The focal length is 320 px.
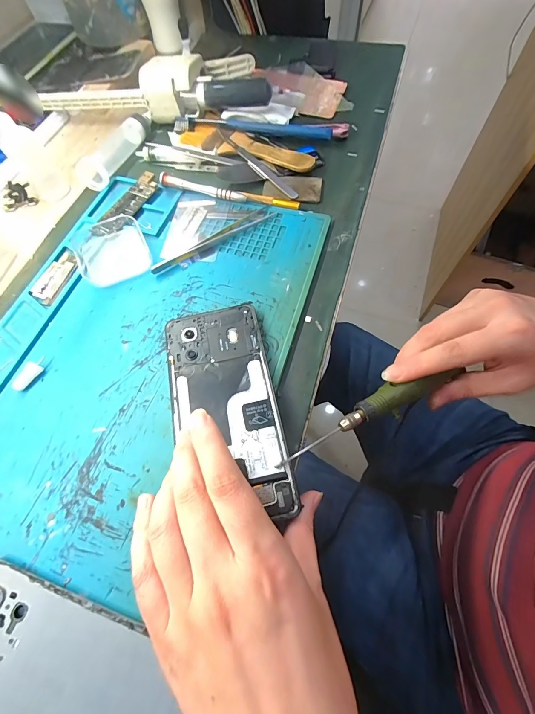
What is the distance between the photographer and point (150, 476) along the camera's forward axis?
21.8 cm

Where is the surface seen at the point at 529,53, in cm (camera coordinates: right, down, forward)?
(58.8, -68.0, 71.6)

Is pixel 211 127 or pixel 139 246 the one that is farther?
pixel 211 127

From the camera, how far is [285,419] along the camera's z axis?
0.232m

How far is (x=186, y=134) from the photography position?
1.224 ft

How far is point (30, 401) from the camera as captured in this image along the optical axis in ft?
0.804

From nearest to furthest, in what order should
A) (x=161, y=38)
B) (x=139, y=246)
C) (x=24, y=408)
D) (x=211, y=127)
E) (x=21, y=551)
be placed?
(x=21, y=551), (x=24, y=408), (x=139, y=246), (x=211, y=127), (x=161, y=38)

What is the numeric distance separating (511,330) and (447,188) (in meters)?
1.292

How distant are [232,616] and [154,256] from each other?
280 mm

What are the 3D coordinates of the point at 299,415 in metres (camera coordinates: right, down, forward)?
(0.024, 0.043, 0.234)

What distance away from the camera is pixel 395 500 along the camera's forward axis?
1.380ft

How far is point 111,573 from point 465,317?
28.8cm

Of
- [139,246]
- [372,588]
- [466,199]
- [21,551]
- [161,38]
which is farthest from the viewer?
[466,199]

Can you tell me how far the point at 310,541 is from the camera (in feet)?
0.625

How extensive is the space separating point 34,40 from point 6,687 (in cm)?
83.7

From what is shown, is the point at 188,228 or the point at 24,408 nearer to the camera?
the point at 24,408

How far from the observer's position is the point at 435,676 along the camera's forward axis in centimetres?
30.0

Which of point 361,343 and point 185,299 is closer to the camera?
point 185,299

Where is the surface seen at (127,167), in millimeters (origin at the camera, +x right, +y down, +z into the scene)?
(-164, -223, 375)

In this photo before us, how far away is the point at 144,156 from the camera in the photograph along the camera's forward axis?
0.359 m

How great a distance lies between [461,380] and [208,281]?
0.225 m

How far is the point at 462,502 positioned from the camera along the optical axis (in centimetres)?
34.9

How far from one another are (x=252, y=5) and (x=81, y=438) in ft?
1.995
